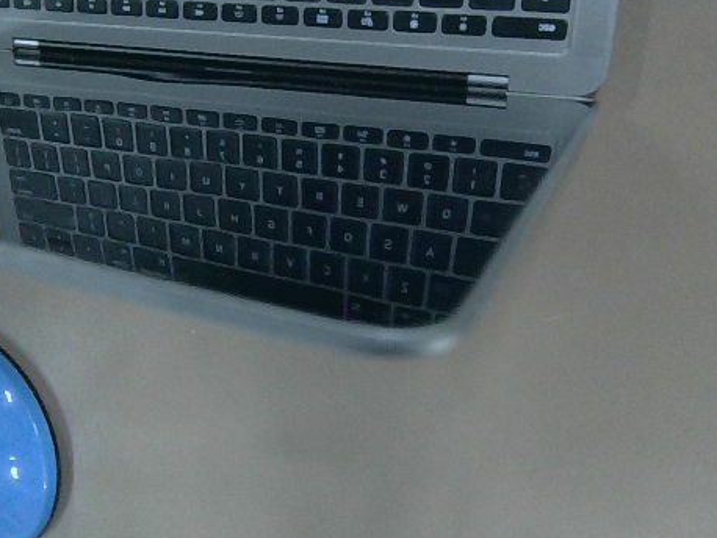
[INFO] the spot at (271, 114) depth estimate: 25.5 cm.
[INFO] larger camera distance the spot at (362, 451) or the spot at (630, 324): The spot at (362, 451).
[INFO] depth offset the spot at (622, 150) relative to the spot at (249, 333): -7.9 cm.
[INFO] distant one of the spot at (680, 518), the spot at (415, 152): The spot at (680, 518).
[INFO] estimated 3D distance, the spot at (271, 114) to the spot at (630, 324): 15.4 cm.
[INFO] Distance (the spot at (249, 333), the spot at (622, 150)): 18.1 cm.
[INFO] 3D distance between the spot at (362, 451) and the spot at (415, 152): 16.3 cm.
